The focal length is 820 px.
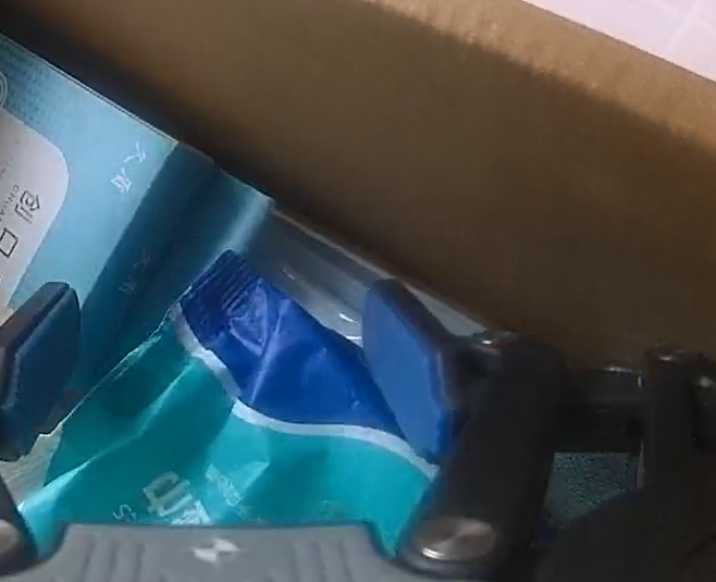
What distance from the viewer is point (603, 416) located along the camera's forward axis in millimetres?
100

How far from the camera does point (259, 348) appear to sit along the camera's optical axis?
0.18m

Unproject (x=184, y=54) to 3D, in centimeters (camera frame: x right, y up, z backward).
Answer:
(-3.9, 5.3, -17.3)

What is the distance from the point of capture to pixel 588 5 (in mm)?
242

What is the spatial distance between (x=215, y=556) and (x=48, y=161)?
0.15 metres

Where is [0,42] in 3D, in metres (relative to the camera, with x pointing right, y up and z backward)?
(-0.100, 0.068, -0.204)

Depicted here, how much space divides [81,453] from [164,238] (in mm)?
57

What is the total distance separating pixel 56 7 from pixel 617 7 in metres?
0.17

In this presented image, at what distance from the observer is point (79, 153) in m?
0.19

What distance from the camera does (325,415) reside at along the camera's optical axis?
7.07 inches

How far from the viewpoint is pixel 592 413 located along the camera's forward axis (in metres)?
0.10

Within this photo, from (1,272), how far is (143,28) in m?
0.07

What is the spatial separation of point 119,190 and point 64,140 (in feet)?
0.07

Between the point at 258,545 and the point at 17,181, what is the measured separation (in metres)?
0.16

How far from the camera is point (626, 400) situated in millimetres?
100

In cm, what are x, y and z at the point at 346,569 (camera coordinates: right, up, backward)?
(0.0, -2.4, -6.8)

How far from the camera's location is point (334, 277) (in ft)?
0.65

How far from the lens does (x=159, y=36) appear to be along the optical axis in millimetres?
174
